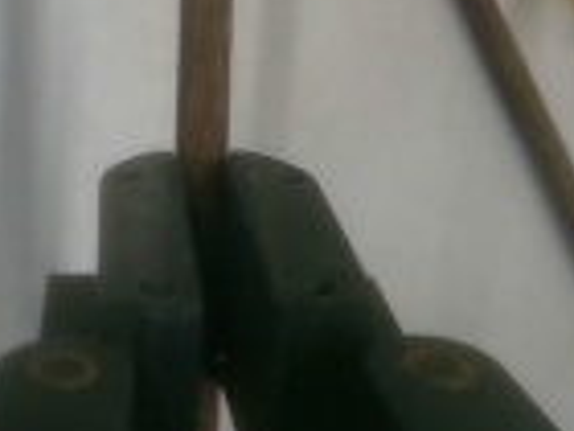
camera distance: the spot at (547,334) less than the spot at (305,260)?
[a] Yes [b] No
[b] No
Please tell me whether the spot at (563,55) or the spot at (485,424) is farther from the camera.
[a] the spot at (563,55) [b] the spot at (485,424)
[a] the spot at (563,55)
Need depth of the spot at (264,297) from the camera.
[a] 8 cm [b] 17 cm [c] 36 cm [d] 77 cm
[a] 8 cm
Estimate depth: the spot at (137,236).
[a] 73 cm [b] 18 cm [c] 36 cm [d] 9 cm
[d] 9 cm
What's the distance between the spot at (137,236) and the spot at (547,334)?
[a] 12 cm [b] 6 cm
[a] 12 cm
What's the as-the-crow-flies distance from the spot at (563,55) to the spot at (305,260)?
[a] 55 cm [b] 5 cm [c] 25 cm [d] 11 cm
[d] 11 cm
